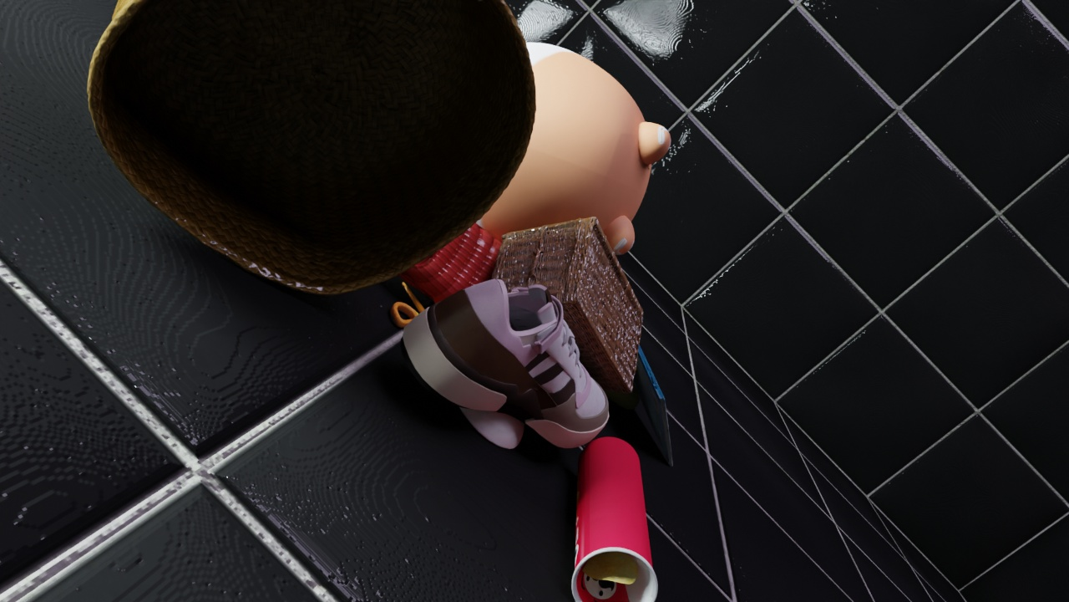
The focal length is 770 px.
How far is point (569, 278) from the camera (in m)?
0.803
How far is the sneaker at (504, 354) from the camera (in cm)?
74.0
